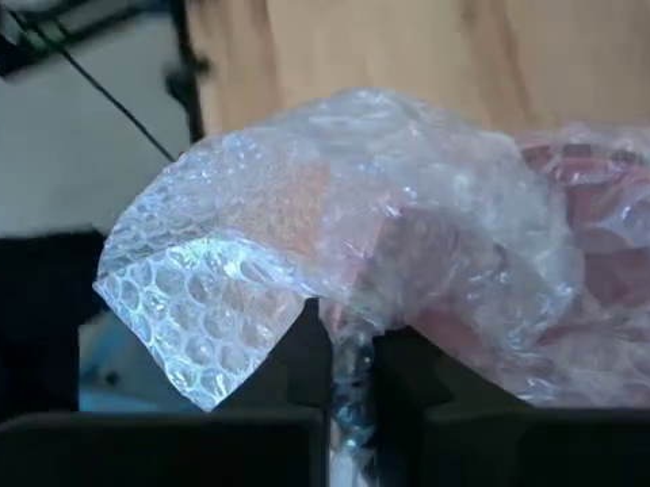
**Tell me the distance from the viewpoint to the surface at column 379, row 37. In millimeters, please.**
Roughly 445 mm.

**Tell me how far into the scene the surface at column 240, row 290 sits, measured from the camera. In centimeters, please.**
12.5 cm from the camera.

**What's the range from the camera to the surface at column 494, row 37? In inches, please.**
About 16.1 in from the camera.

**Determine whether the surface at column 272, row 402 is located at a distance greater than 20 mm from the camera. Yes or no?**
yes

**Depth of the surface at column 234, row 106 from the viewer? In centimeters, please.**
I'd say 48.2 cm.

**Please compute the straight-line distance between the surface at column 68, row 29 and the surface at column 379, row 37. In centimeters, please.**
~42.5 cm

